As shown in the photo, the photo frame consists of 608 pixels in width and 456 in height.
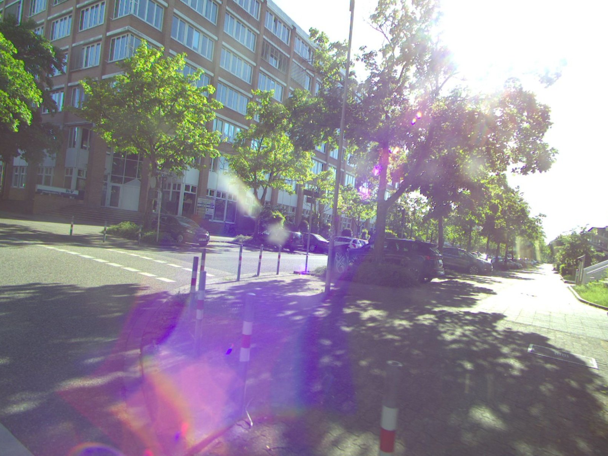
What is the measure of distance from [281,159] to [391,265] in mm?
15343

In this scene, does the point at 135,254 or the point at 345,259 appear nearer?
the point at 345,259

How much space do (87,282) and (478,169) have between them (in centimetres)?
1005

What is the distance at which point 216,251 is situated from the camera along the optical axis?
19420mm

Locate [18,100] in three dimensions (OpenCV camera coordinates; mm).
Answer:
(-15729, -6738, 21684)

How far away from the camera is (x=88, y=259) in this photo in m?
10.2

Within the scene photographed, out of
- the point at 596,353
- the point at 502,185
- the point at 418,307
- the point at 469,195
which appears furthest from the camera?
the point at 469,195

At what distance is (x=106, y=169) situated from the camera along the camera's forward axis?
3569 cm

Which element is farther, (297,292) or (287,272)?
(287,272)

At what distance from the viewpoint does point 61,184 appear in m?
34.5

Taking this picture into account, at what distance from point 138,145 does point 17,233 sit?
6431 mm

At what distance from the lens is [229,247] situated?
2324 cm

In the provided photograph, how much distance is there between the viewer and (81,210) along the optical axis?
29026 millimetres

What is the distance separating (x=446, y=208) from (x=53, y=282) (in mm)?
16749

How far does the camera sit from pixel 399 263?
13.9 metres

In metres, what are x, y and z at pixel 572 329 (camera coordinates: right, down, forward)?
(5.26, 1.91, 7.05)

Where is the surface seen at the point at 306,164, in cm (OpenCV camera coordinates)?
(25, -440, 2707)

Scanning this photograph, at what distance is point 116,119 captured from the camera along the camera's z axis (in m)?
16.1

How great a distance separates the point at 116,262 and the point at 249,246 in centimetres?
1539

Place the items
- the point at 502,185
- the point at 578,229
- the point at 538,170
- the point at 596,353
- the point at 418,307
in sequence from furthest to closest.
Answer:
1. the point at 578,229
2. the point at 502,185
3. the point at 538,170
4. the point at 418,307
5. the point at 596,353

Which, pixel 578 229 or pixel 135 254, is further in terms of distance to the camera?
pixel 578 229

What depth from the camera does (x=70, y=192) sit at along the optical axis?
98.3ft

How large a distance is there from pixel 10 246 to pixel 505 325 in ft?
43.6
